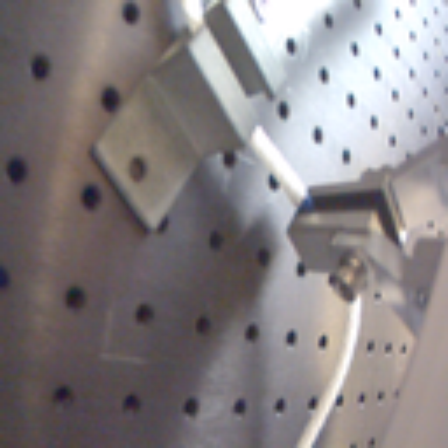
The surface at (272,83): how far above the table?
28 mm
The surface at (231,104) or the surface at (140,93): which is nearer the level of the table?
the surface at (140,93)
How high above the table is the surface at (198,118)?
15 mm
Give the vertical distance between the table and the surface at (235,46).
23 mm
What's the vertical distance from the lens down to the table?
114 mm
